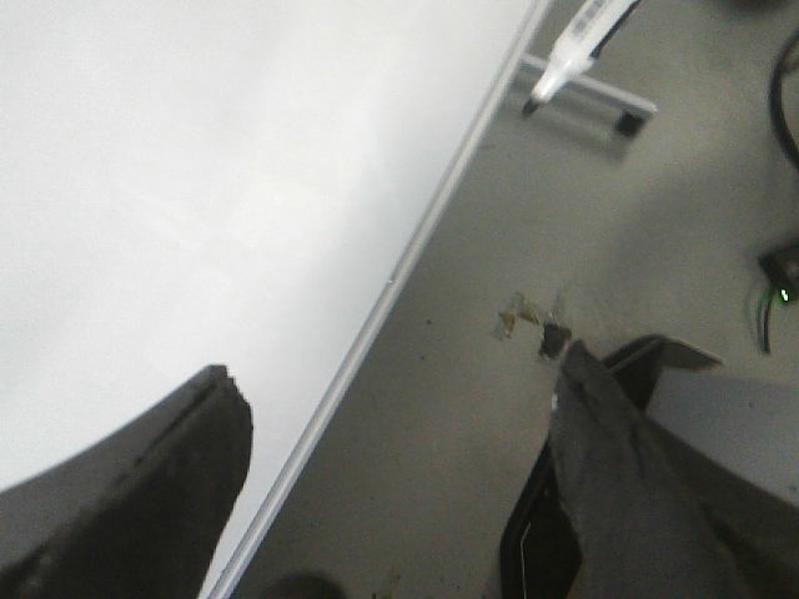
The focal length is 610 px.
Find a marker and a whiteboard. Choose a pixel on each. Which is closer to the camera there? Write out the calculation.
Marker: pixel (592, 28), depth ~ 19.1 cm
Whiteboard: pixel (229, 174), depth ~ 36.8 cm
Depths: 19.1 < 36.8
Closer: marker
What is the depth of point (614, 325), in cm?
114.5
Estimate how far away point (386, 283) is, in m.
0.483
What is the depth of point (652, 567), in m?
0.080
